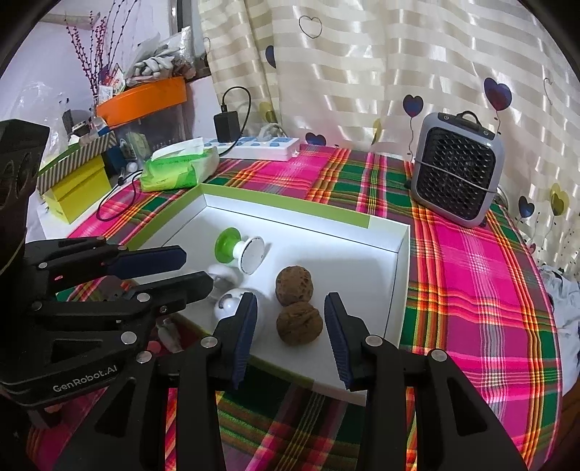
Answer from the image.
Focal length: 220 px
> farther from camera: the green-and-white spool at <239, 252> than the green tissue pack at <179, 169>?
Nope.
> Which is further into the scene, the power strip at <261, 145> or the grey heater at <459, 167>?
The power strip.
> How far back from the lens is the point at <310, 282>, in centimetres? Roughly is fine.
16 cm.
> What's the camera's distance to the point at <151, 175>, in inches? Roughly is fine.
13 in.
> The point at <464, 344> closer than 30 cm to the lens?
Yep.
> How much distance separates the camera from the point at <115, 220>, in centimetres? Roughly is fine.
28 cm.
